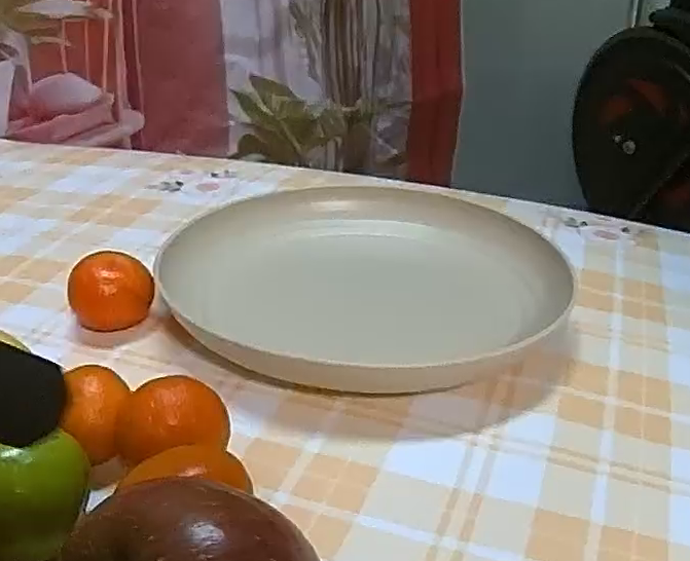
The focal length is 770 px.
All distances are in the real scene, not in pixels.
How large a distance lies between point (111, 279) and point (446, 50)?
0.879m

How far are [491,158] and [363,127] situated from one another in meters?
0.591

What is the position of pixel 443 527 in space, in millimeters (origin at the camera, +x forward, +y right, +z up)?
(241, 34, -79)

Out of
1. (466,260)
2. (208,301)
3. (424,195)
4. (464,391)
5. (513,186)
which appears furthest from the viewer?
(513,186)

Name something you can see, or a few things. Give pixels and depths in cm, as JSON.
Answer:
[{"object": "green apple", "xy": [16, 488], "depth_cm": 20.4}, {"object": "empty beige plate", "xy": [364, 283], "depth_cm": 38.5}]

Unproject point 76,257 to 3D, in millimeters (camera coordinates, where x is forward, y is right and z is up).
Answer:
(424, -152, 16)

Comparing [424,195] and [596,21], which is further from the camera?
[596,21]

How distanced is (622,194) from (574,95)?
240 mm

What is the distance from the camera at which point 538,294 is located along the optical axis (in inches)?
14.58

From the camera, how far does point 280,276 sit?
38.8 centimetres

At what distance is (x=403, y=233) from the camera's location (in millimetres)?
433

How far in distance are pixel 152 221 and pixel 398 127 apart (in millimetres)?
693

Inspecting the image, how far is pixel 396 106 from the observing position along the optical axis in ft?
3.579

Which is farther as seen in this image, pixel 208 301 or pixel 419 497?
pixel 208 301

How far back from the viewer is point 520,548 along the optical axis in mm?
233

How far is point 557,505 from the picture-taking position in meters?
0.252

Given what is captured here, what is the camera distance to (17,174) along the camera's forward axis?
567 mm

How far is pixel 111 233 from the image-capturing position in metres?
0.456
